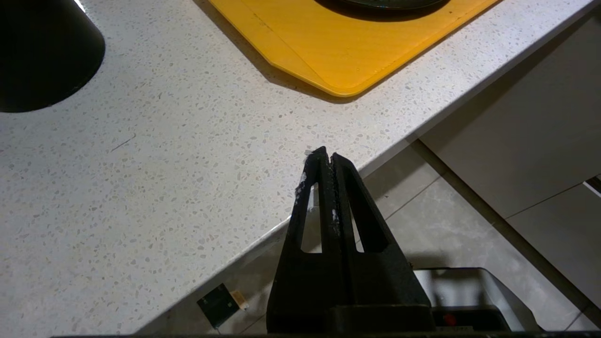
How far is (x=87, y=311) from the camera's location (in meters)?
0.23

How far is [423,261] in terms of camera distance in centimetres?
104.7

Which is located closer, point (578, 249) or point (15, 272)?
point (15, 272)

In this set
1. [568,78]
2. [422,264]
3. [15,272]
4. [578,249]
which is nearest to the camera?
[15,272]

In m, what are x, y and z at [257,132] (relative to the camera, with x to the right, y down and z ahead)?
(-0.042, -0.039, 0.291)

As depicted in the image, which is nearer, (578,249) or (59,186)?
(59,186)

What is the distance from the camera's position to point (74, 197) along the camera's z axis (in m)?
0.27

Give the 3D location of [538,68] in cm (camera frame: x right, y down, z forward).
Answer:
(51.4, -22.4, 65.3)

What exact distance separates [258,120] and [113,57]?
0.627 ft

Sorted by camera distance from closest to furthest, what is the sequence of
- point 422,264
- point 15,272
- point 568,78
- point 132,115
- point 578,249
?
point 15,272 → point 132,115 → point 568,78 → point 578,249 → point 422,264

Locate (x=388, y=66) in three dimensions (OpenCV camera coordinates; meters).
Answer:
(0.087, -0.105, 0.302)

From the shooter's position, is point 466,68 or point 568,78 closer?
point 466,68

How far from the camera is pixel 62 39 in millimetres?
279

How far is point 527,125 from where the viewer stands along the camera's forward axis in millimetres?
748

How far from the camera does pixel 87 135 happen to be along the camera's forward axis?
0.968 feet

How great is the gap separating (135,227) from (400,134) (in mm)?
244

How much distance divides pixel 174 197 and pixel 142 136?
0.08 metres

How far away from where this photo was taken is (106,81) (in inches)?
12.76

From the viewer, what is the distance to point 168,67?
1.087 feet

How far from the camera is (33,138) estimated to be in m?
0.30

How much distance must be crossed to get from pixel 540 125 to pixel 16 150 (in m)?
0.95

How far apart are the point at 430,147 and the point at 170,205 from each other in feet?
3.50

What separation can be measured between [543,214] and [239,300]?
982mm
